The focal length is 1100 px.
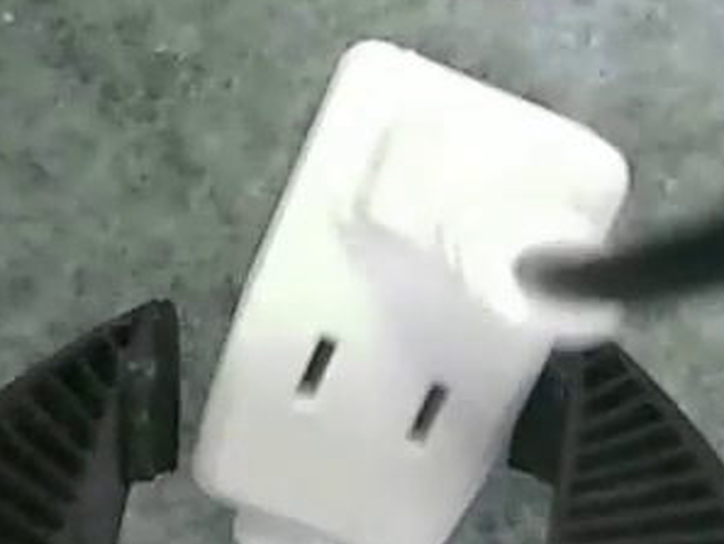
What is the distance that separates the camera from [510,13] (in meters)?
0.120

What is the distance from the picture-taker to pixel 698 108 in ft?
0.407

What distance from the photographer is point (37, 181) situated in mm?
123

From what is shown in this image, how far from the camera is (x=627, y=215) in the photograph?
12.7cm

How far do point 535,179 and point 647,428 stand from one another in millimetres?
26

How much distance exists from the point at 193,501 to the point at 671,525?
5.9 centimetres

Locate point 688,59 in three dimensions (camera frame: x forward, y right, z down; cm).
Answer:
(12.3, 3.6, -2.3)

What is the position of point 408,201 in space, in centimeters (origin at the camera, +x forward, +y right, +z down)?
(11.0, 0.5, -0.7)

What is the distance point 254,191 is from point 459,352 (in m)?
0.029

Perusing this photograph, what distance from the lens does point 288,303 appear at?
11.6cm

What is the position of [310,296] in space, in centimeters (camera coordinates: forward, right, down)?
(11.6, -0.5, 0.3)

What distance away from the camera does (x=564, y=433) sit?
0.364ft

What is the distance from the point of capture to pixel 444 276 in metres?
0.114

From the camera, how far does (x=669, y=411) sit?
0.368 ft

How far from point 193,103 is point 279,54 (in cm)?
1.1

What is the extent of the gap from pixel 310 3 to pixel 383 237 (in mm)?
28

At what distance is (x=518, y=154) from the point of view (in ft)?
0.358

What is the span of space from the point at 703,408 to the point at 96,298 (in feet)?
0.235
